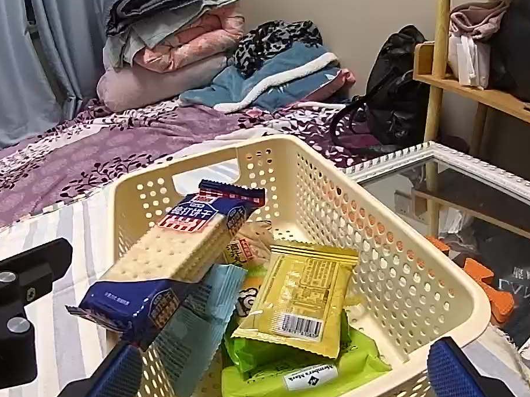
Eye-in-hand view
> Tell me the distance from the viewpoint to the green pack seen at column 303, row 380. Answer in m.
0.161 metres
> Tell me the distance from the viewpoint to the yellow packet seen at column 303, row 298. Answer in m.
0.187 metres
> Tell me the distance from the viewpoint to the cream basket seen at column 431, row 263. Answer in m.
0.203 metres
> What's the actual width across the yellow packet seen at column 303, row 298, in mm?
48 millimetres
